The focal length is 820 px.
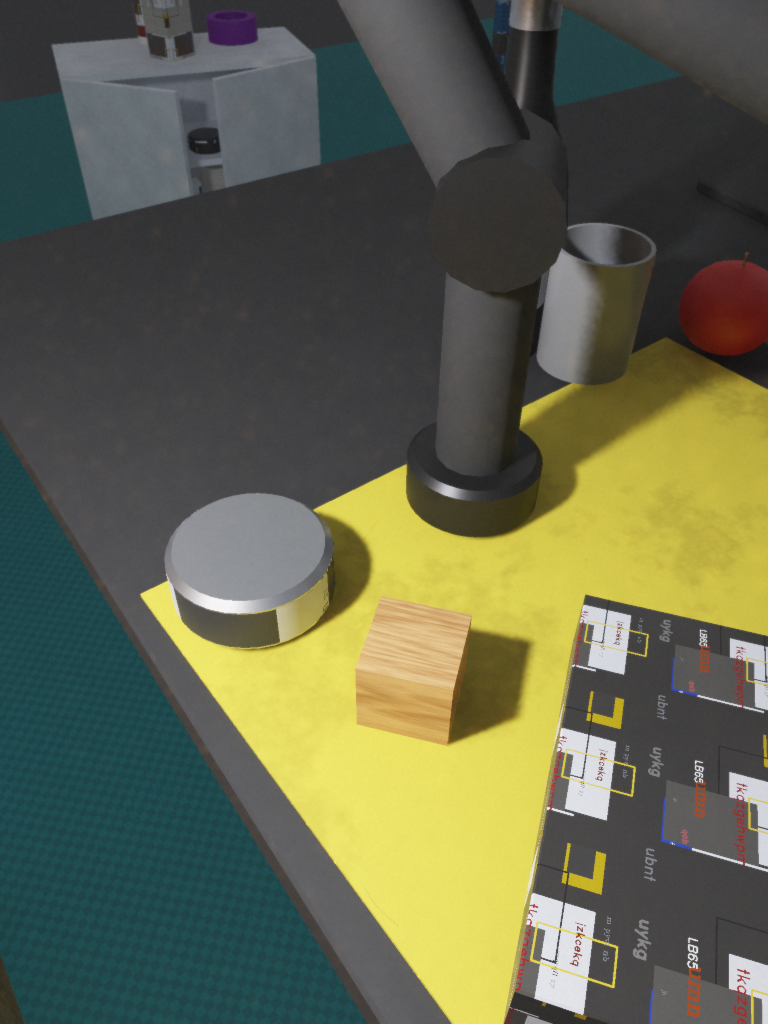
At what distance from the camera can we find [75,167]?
3.44 metres

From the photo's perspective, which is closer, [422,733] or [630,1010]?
[630,1010]

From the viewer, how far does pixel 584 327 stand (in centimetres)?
55.5

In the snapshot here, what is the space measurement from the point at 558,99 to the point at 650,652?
14.562ft

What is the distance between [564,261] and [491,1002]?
42.6 centimetres

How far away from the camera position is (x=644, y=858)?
0.961ft

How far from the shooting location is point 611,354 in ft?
1.87

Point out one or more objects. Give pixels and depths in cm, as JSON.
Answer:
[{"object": "mug", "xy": [595, 303], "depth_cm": 54.2}, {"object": "can", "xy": [251, 570], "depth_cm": 40.1}]

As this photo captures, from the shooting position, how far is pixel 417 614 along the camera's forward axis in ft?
1.22

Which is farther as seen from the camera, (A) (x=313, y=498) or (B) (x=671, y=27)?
(A) (x=313, y=498)

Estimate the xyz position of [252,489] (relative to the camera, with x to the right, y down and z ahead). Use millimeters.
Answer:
(-80, -14, 502)

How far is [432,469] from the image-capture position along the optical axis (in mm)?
459

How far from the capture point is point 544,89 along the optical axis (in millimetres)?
497

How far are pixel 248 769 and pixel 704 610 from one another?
245mm

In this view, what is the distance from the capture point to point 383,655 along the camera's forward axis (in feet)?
1.16

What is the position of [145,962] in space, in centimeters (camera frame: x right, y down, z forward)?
(-34.2, 64.6, 117.8)

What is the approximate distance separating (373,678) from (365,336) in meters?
0.35

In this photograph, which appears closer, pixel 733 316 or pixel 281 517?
pixel 281 517
